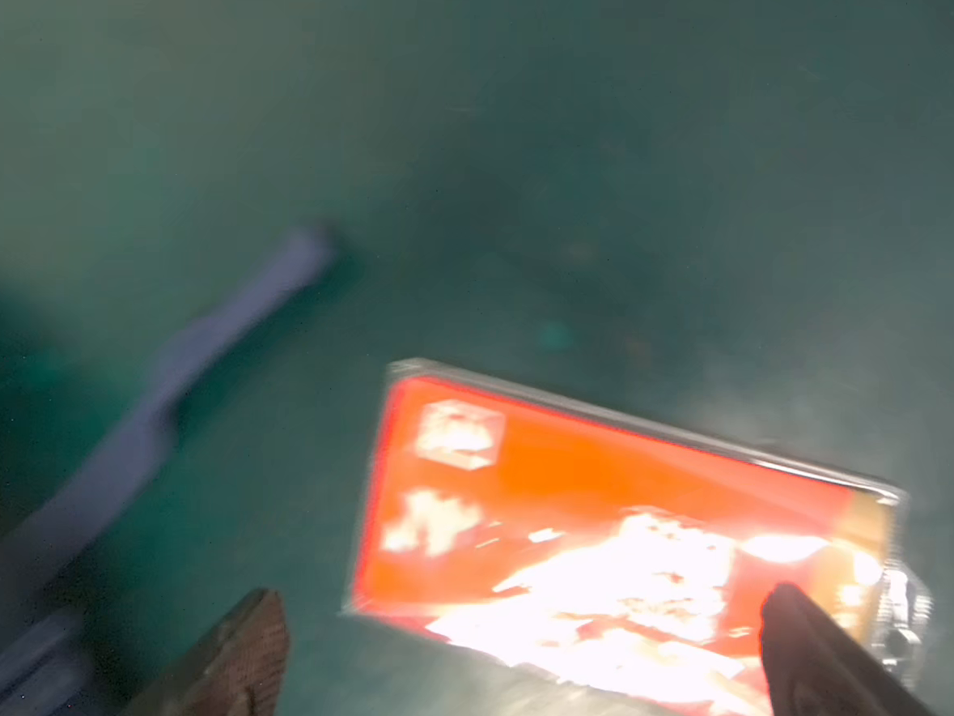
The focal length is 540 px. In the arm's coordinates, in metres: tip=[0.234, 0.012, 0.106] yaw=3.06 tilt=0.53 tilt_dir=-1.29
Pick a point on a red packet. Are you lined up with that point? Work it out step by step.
Red packet: at (579, 540)
Going straight down, the gripper lands at: (558, 474)
Gap right in the picture: about 0.007 m
Gap up in the picture: about -0.021 m
Picture right, in the arm's axes = (cos(yaw), sin(yaw)) = (cos(3.06), sin(3.06)) = (-0.997, 0.082)
Picture up, in the arm's axes = (-sin(yaw), cos(yaw)) = (-0.082, -0.997)
Move = gap right * picture right + gap up * picture up = 0.007 * (-0.997, 0.082) + (-0.021) * (-0.082, -0.997) = (-0.005, 0.022) m
Goal = tip + move = (0.234, 0.012) + (-0.005, 0.022) = (0.229, 0.034) m
Distance to move = sqrt((-0.005)^2 + 0.022^2) = 0.023 m
Lined up (within 0.02 m)? 0.023 >= 0.02, so no
